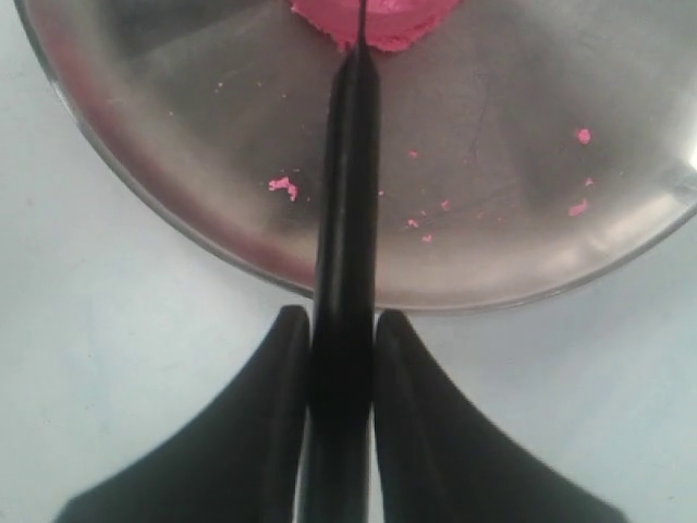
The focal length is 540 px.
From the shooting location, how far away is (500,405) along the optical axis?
0.22 metres

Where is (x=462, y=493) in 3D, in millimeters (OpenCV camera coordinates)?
(13, 29, 61)

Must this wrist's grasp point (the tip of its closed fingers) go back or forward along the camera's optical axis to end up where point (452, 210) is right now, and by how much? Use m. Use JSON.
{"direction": "forward", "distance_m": 0.076}

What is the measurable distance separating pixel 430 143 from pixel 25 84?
15.1 centimetres

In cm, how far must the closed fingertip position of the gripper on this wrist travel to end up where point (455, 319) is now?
10.4

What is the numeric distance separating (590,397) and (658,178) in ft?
0.29

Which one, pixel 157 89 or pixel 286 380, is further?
pixel 157 89

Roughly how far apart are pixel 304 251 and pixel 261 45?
0.07 meters

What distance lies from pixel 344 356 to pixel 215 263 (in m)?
0.12

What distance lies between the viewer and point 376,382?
8.8cm

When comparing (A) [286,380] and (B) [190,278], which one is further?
(B) [190,278]

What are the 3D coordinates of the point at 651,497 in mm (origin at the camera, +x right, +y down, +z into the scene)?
(125, 107, 223)

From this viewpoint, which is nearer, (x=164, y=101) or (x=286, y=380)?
(x=286, y=380)

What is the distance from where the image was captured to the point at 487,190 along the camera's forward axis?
0.20 metres

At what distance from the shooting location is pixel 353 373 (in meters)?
0.09

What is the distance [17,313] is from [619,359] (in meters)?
0.24

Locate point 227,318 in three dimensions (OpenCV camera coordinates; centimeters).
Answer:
(-4.7, 3.2, 21.0)

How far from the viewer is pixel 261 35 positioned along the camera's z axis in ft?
0.62

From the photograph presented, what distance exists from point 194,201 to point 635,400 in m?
0.19

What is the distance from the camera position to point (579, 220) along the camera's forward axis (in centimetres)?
19.7

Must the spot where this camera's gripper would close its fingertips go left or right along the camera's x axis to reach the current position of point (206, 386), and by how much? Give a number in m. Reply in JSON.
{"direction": "left", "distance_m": 0.055}

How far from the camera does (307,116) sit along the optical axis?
19.0cm

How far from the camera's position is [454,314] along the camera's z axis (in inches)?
7.67

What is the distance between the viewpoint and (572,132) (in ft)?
0.65

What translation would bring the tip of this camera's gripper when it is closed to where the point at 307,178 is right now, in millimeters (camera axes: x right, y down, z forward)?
(-13, -52, 69)
